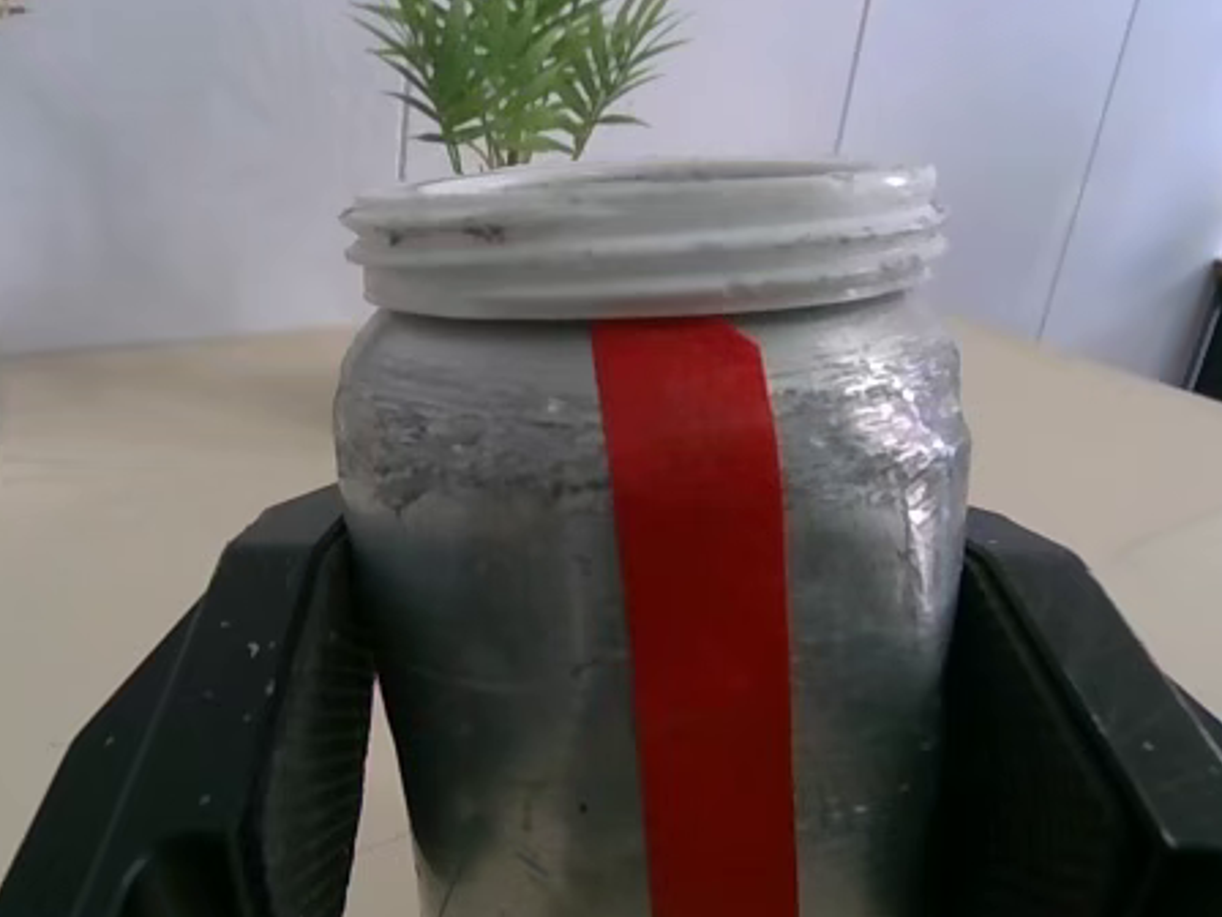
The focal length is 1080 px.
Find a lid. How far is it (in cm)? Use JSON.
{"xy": [702, 233], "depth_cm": 6.7}
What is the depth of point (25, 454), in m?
0.48
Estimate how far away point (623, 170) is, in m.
0.07
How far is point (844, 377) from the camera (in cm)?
6.8
